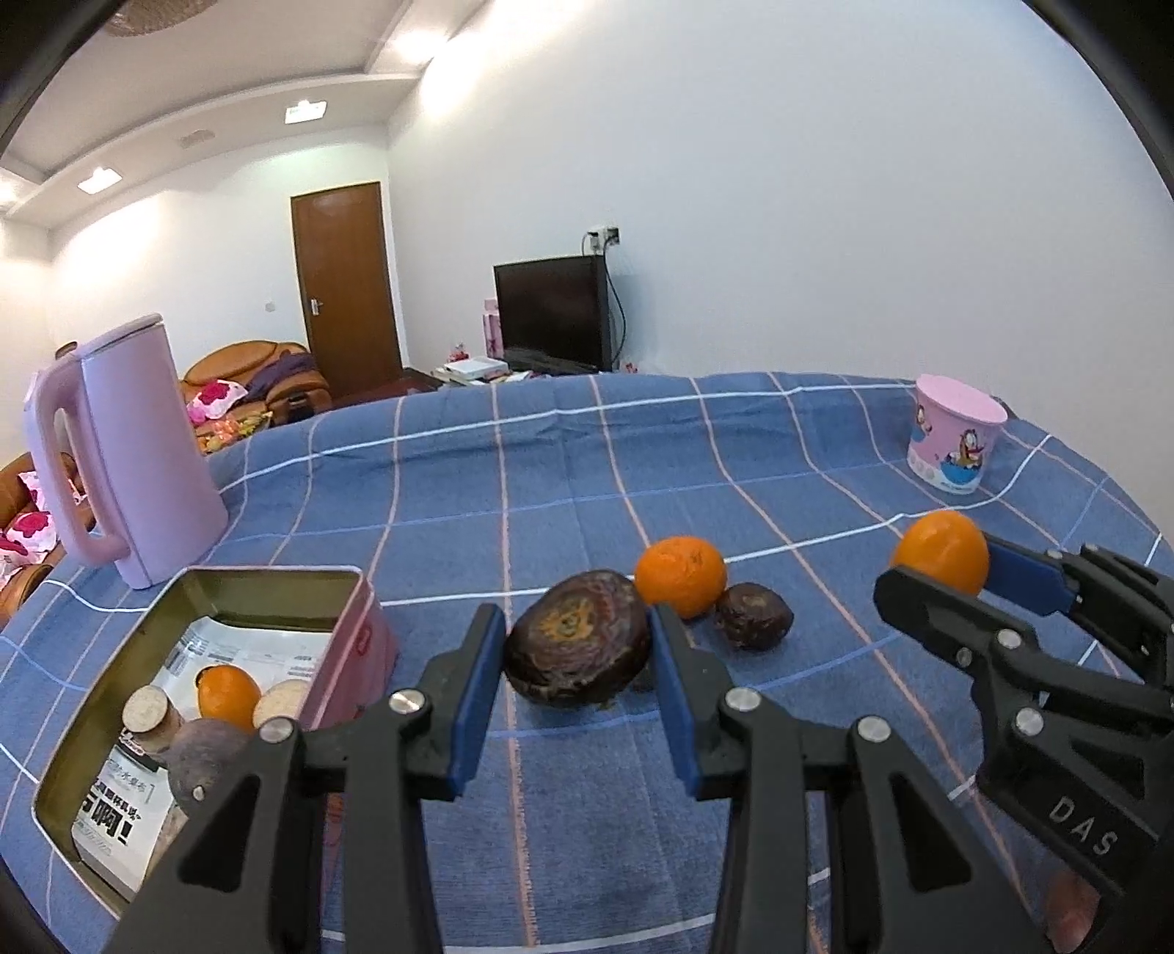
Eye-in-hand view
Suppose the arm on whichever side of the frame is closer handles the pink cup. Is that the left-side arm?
no
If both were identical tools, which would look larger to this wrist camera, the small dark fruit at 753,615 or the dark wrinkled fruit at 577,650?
the dark wrinkled fruit
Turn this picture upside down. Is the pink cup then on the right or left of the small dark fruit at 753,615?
left
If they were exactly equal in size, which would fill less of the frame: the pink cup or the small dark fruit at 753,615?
the pink cup
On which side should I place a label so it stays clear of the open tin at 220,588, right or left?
right
